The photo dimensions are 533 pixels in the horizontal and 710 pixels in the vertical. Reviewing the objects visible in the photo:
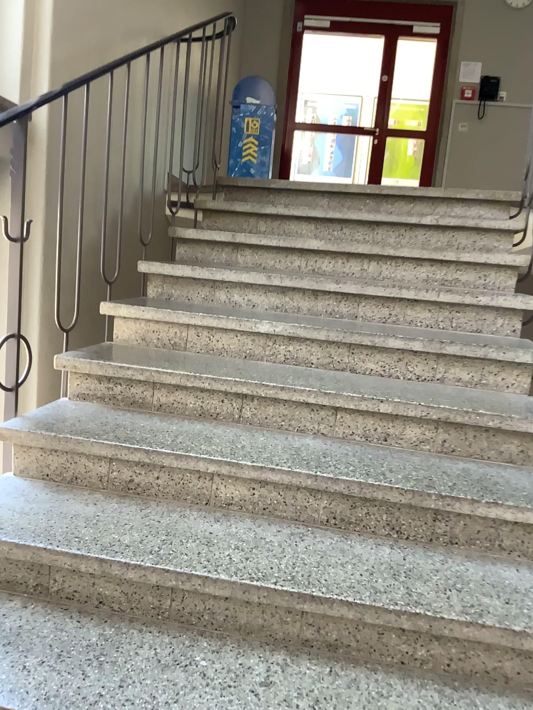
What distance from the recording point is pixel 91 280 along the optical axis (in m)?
2.30

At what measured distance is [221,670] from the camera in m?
1.29

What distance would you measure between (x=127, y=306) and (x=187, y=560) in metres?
1.18

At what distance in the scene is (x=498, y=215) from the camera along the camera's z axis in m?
2.99

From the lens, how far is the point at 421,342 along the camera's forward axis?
2.10 metres

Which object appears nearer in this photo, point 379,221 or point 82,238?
point 82,238

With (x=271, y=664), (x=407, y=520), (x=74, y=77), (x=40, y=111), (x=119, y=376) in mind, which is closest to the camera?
(x=271, y=664)

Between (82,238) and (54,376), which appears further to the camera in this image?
(82,238)

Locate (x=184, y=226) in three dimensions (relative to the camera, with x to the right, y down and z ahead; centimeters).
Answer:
(-40, -63, 295)

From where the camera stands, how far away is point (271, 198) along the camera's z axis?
3.19 m

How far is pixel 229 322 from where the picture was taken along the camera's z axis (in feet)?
7.46

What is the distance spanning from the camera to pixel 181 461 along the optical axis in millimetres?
1683

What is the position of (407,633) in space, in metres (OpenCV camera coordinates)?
(0.31, 0.61, 1.32)

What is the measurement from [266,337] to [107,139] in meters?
1.23

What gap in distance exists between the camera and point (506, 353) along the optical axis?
2.00 meters

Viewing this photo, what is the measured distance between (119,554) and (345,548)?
1.83 feet

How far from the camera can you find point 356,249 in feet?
8.84

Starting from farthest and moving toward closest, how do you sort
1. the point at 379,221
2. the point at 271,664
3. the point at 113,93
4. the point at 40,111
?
the point at 379,221
the point at 113,93
the point at 40,111
the point at 271,664

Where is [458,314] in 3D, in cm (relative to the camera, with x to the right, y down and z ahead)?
(74, -16, 231)

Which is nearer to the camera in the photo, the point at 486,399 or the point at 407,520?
the point at 407,520

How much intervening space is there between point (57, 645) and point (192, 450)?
1.94 ft

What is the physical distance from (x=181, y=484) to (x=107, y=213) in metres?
1.28

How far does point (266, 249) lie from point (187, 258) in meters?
0.37
